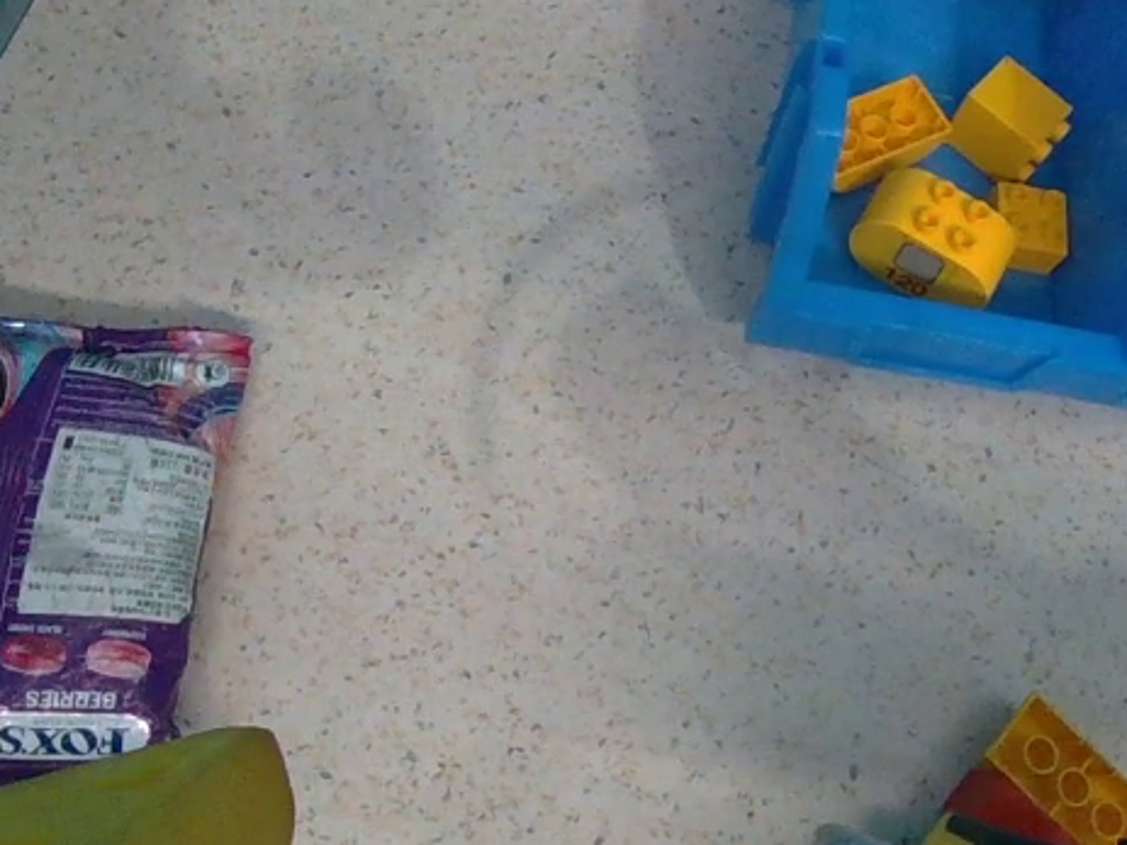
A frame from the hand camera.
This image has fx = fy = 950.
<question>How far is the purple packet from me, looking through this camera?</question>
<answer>About 30.2 cm from the camera.</answer>
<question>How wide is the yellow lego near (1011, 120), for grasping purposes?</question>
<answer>I'd say 4.3 cm.</answer>
